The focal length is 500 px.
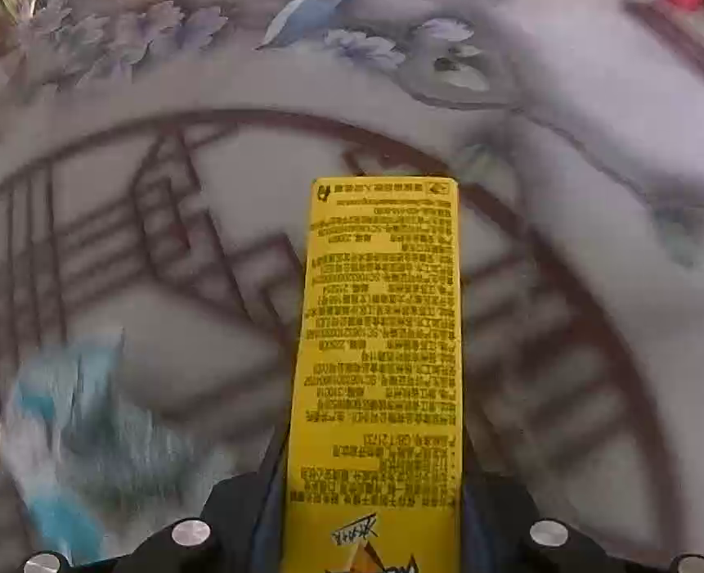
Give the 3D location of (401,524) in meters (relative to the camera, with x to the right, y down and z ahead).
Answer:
(0.010, 0.048, 0.093)

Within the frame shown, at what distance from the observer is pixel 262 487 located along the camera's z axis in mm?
91

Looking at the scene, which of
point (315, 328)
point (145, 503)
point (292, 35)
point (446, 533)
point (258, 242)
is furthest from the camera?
point (292, 35)

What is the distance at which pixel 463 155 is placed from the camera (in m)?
0.219

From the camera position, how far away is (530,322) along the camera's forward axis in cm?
18.0

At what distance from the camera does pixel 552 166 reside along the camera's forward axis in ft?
0.702

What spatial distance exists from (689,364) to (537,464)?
78 millimetres

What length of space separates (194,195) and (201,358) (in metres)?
0.080

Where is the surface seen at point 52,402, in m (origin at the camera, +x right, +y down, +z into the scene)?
(-0.097, 0.036, 0.139)

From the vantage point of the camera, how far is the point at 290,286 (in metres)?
0.194

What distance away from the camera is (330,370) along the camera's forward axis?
0.109m

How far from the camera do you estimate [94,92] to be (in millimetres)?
271

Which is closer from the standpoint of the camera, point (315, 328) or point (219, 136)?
point (315, 328)

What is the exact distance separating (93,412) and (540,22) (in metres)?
0.317

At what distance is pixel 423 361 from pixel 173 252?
0.138m

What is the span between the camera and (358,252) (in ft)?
0.396

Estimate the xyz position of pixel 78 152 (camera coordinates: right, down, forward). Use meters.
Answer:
(-0.153, -0.076, 0.245)

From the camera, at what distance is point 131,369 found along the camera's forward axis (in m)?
0.182

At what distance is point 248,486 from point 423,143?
177 millimetres

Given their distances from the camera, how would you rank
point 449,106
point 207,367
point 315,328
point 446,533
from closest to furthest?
point 446,533, point 315,328, point 207,367, point 449,106

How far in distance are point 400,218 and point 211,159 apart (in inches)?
5.52

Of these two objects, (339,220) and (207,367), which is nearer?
(339,220)

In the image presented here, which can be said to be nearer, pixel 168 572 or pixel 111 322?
pixel 168 572
